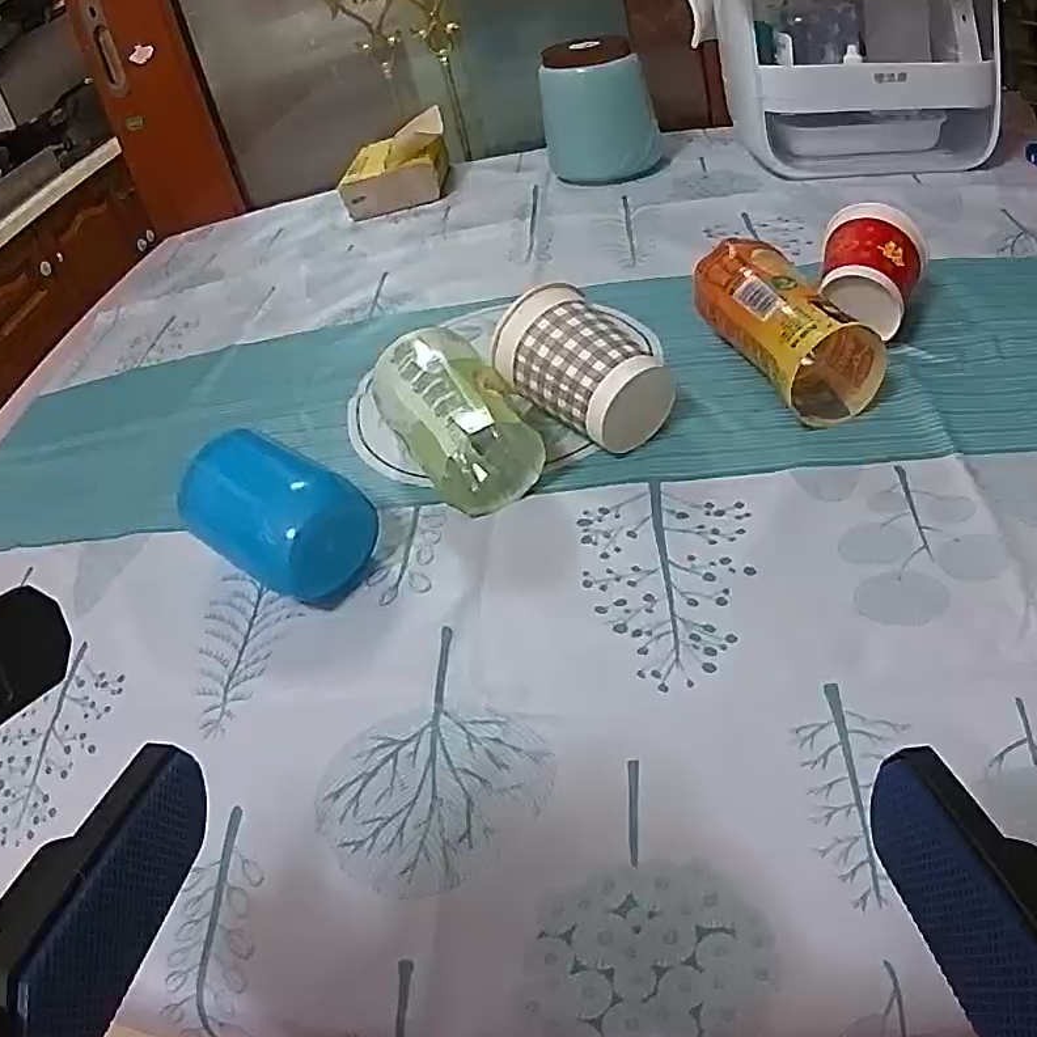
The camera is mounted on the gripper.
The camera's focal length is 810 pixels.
### What does the blue cup at (274, 511) measure across?
around 8.1 centimetres

### Tell me: the blue cup at (274, 511) or the yellow tissue box at (397, 174), which is nearer the camera?
the blue cup

